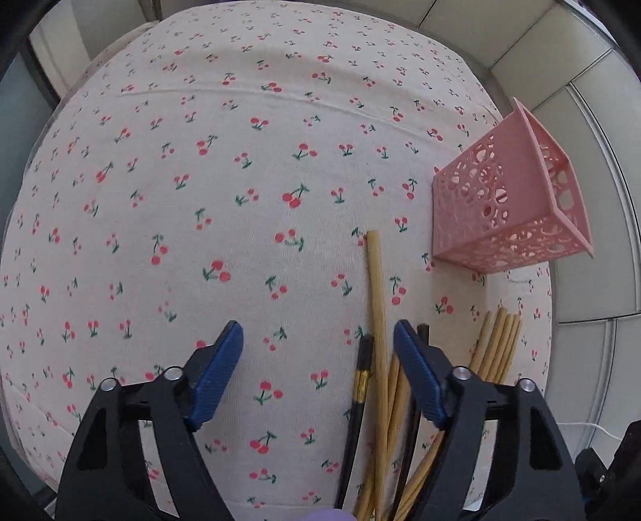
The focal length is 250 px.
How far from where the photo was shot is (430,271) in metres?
0.16

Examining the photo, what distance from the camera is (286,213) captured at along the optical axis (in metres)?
0.15

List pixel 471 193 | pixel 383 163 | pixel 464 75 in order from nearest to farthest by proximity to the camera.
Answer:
pixel 471 193, pixel 383 163, pixel 464 75

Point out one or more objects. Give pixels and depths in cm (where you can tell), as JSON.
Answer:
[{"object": "gold band", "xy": [361, 385]}, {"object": "pink perforated holder", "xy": [501, 200], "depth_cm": 10.0}, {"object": "long bamboo chopstick", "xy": [377, 305], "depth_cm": 14.7}, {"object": "cherry-print tablecloth", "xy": [240, 180], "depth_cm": 14.6}]

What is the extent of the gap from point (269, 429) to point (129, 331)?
10.3 cm

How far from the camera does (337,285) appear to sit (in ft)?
0.48

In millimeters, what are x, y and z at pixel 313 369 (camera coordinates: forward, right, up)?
(134, -4, -62)

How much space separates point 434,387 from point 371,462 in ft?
0.38

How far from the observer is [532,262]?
0.13 metres

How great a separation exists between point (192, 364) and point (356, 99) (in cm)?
22.2

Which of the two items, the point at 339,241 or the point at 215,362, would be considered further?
the point at 339,241

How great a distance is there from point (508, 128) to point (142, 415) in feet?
0.68

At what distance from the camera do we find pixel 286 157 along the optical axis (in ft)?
0.51

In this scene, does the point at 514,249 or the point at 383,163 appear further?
the point at 383,163

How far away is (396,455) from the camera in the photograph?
0.13 meters

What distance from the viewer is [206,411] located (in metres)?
0.07

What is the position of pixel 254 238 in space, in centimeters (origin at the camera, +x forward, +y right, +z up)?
(14.1, -3.8, 1.4)

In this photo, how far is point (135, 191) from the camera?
0.13m
